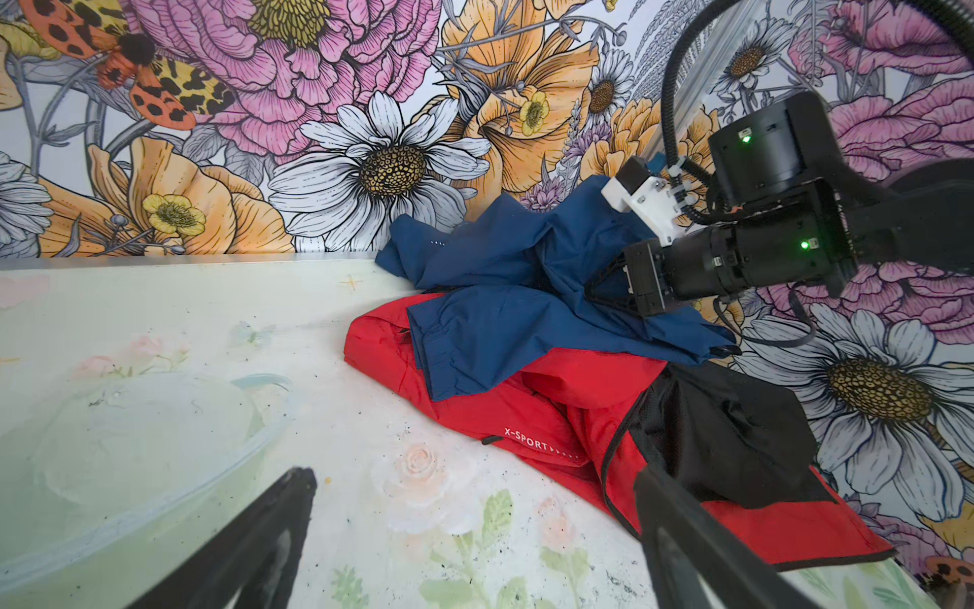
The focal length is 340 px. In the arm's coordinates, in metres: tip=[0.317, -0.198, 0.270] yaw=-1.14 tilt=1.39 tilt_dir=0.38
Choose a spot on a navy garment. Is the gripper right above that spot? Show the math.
Navy garment: at (495, 324)
Spot straight below the gripper: below the picture
Error right in the picture ~ 0.068 m
Error up in the picture ~ 0.231 m
Picture right, in the arm's axes = (cos(yaw), sin(yaw)) = (cos(-1.14), sin(-1.14)) = (0.418, -0.909)
Picture up, in the arm's axes = (-sin(yaw), cos(yaw)) = (0.909, 0.418)
Move = error right * picture right + error up * picture up = 0.068 * (0.418, -0.909) + 0.231 * (0.909, 0.418) = (0.238, 0.035) m
New position = tip + move = (0.317, -0.198) + (0.238, 0.035) = (0.555, -0.163) m
Length of the move = sqrt(0.238**2 + 0.035**2) = 0.241 m
Lined up (within 0.02 m)? 0.241 >= 0.02, so no
